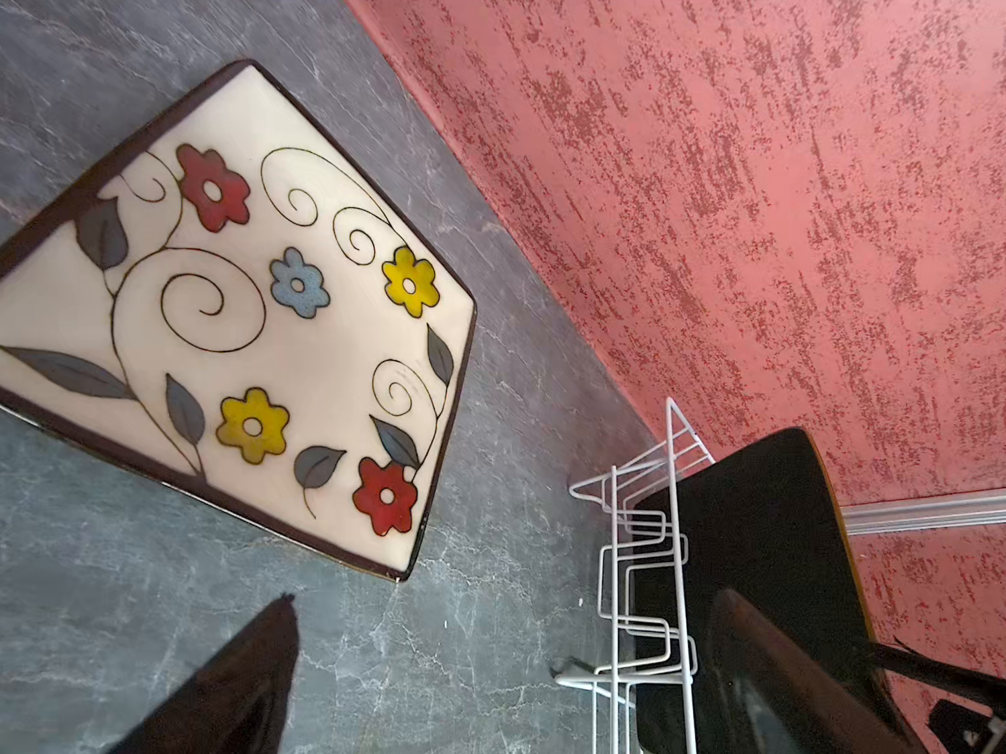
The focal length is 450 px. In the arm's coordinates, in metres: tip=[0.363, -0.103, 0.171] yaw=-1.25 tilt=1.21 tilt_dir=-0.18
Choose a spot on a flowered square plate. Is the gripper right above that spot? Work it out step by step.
Flowered square plate: pixel (221, 318)
Spot straight below the gripper: (177, 628)
Gap right in the image ~ -0.022 m (as if seen from straight overhead; perspective puts the point's pixel right of the landing spot)
Gap up in the image ~ 0.123 m
Image right, in the arm's axes = (cos(yaw), sin(yaw)) = (cos(-1.25), sin(-1.25)) = (0.315, -0.949)
Image up, in the arm's axes = (-sin(yaw), cos(yaw)) = (0.949, 0.315)
Move = gap right * image right + gap up * image up = -0.022 * (0.315, -0.949) + 0.123 * (0.949, 0.315) = (0.110, 0.060) m
Target = tip + move = (0.363, -0.103) + (0.110, 0.060) = (0.473, -0.043) m
Length of the move = sqrt(0.110**2 + 0.060**2) = 0.125 m
Lined up (within 0.02 m)? 0.125 >= 0.02, so no
